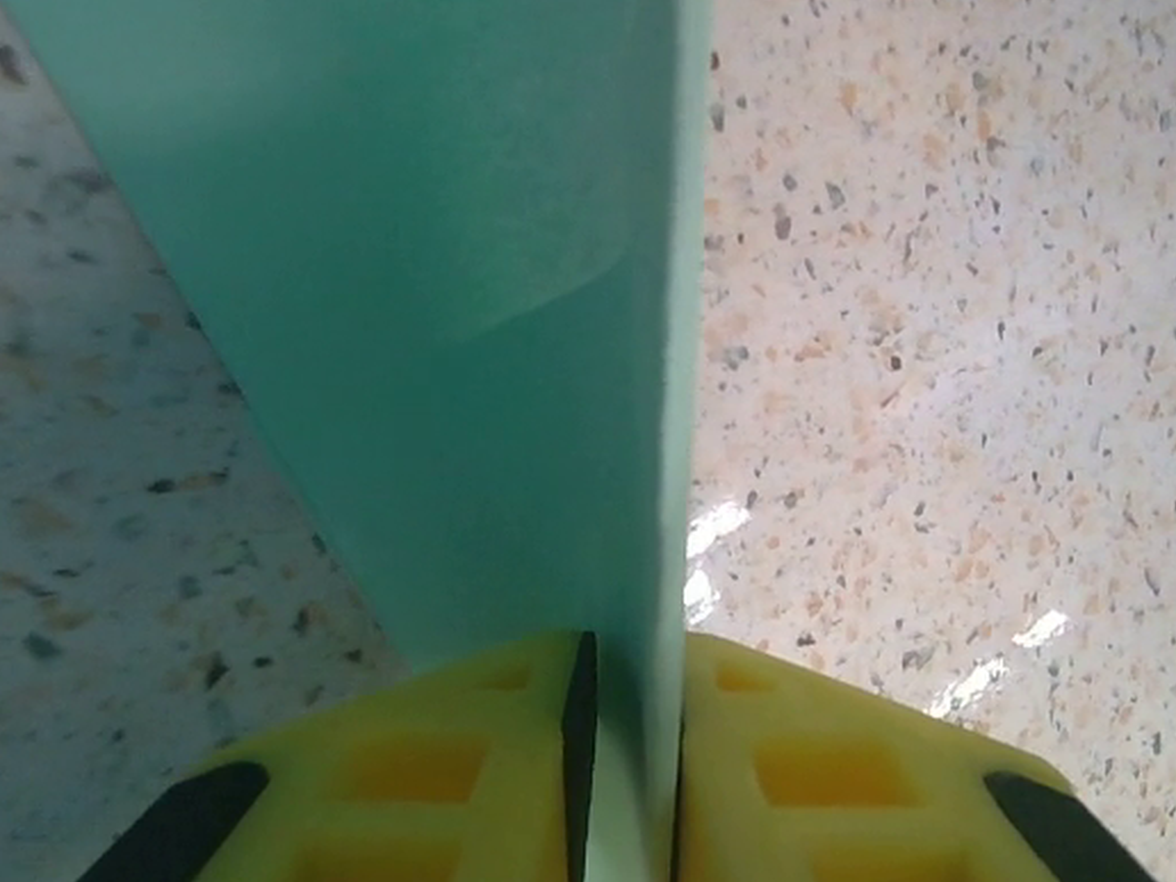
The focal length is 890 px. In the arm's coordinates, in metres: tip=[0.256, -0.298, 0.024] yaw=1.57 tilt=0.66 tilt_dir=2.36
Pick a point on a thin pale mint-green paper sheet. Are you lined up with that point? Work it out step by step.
Thin pale mint-green paper sheet: pixel (372, 51)
Going straight down, the gripper lands at: (625, 673)
Error right in the image ≈ -0.023 m
Error up in the image ≈ 0.065 m
Image right, in the arm's axes = (cos(yaw), sin(yaw)) = (cos(1.57), sin(1.57)) = (0.001, 1.000)
Image up, in the arm's axes = (-sin(yaw), cos(yaw)) = (-1.000, 0.001)
Move = error right × image right + error up × image up = -0.023 × (0.001, 1.000) + 0.065 × (-1.000, 0.001) = (-0.065, -0.023) m
Target = tip + move = (0.256, -0.298) + (-0.065, -0.023) = (0.191, -0.321) m
Length of the move = √((-0.065)² + (-0.023)²) = 0.069 m
Lined up (within 0.02 m)? 0.069 ≥ 0.02, so no
